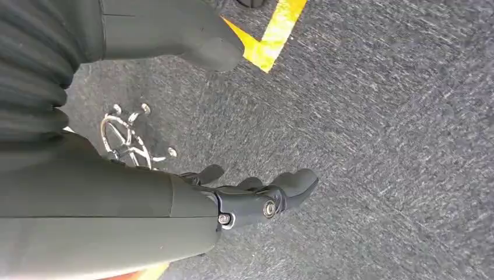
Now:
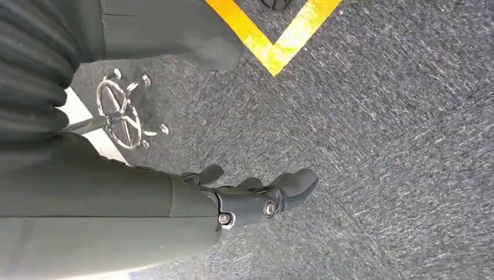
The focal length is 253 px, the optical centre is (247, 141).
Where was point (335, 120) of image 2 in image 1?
[337, 101]
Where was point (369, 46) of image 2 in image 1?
[353, 19]
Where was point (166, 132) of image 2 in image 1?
[174, 155]
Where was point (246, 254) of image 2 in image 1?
[278, 262]
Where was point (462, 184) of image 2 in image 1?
[485, 134]
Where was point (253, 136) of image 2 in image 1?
[259, 137]
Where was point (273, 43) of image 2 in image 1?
[259, 40]
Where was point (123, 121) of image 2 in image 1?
[131, 152]
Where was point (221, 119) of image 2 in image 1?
[225, 129]
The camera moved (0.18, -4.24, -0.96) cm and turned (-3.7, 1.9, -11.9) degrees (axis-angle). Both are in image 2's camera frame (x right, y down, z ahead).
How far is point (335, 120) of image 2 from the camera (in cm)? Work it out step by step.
In image 1: (337, 101)
Lens distortion: small
Corrected for the turn = (337, 101) rotated by (3.7, -1.9, 11.9) degrees = (337, 103)
Disparity in y = 103 - 120 = -17 px
Pixels from centre = 103 - 141 = -38 px
Depth = (focal length × move down - pixels from centre × move ahead) / disparity = (253 × (-4.24) - (-38) × (-0.96)) / (-17) = (-1072.72 - 36.48) / (-17) = -1109.2 / (-17) = 65.2 cm
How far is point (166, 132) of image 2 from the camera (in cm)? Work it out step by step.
In image 1: (174, 155)
Lens distortion: small
Corrected for the turn = (174, 155) rotated by (3.7, -1.9, 11.9) degrees = (165, 122)
Disparity in y = 122 - 132 = -10 px
Pixels from centre = 122 - 141 = -19 px
Depth = (focal length × move down - pixels from centre × move ahead) / disparity = (253 × (-4.24) - (-19) × (-0.96)) / (-10) = (-1072.72 - 18.24) / (-10) = -1090.96 / (-10) = 109.1 cm
